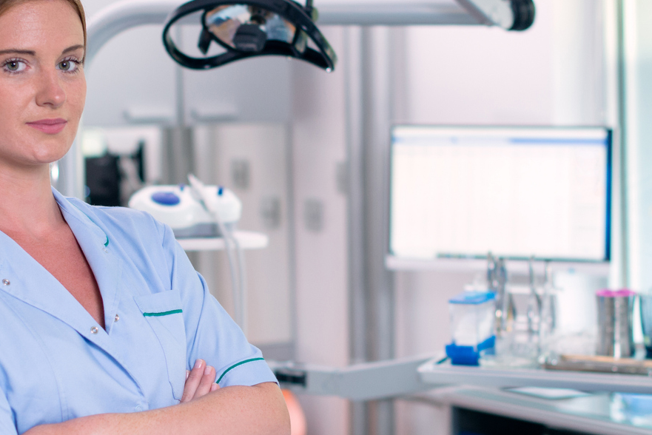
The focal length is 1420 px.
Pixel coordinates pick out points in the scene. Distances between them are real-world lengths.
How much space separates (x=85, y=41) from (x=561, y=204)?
1847 mm

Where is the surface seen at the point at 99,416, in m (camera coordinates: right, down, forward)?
(-0.25, 0.22, 1.54)

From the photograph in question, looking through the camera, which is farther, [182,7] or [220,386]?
[182,7]

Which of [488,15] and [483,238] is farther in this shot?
[483,238]

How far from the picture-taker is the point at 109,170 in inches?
164

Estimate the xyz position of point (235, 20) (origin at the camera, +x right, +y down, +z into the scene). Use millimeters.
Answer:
(-139, -302, 2172)

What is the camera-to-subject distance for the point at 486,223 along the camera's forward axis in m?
3.41

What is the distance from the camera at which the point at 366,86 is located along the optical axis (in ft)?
12.9

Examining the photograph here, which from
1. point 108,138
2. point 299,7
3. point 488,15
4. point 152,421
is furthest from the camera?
point 108,138

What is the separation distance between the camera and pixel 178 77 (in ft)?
12.7

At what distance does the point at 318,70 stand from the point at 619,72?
96 centimetres

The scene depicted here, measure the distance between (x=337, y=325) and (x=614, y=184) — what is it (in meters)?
1.04

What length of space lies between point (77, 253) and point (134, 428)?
238mm

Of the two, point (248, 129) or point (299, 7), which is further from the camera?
point (248, 129)

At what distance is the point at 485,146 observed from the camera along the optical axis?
11.1 ft

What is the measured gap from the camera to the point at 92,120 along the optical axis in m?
3.74

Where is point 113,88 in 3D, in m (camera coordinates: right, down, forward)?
(-0.57, -0.35, 3.78)

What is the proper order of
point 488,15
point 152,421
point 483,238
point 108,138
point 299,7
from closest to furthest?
point 152,421 → point 299,7 → point 488,15 → point 483,238 → point 108,138

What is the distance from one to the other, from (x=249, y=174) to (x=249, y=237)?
1742mm

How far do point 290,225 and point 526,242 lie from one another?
115 centimetres

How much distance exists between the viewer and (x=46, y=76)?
157 cm

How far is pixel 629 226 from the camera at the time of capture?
144 inches

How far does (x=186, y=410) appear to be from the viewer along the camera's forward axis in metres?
1.62
